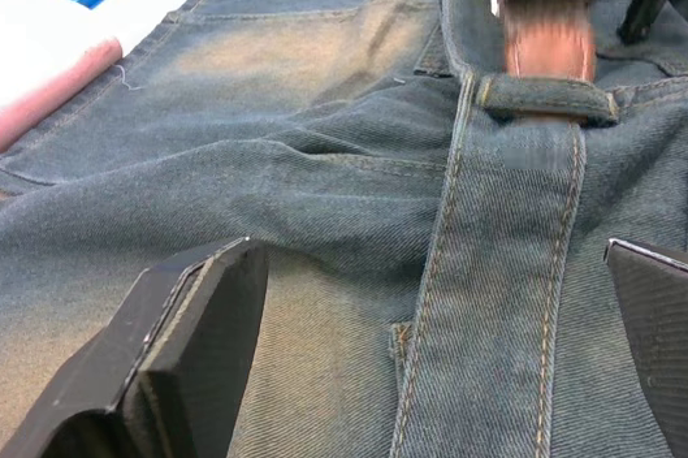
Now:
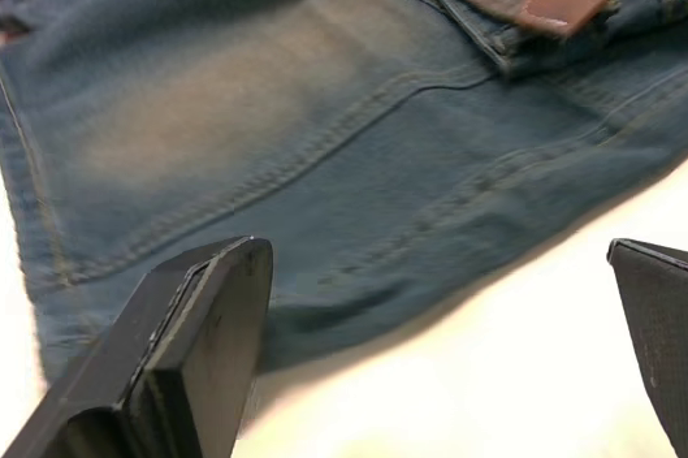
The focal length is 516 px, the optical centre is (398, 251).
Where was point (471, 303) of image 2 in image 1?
out of view
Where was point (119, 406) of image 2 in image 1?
on the gripper
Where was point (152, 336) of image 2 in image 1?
on the gripper
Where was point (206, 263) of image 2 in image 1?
on the gripper
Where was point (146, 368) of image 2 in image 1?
on the gripper
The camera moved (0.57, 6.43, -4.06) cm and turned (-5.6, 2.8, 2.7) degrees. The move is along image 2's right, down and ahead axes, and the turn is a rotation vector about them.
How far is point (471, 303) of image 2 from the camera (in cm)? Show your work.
In image 1: out of view, so can't triangulate
Depth by eye ≈ 16.7 cm
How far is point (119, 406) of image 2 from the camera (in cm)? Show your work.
In image 1: it moves with the camera, so can't triangulate
Depth by eye ≈ 5.3 cm
